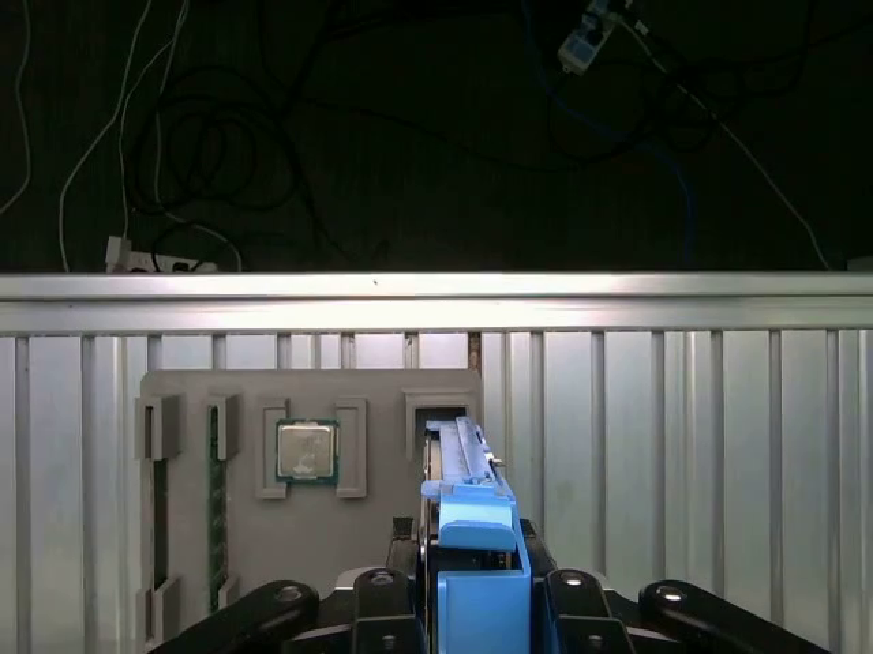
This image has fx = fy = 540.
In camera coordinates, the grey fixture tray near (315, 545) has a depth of 33.0 cm.
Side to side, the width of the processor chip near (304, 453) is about 3.5 cm.
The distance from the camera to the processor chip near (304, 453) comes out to 31.8 cm.
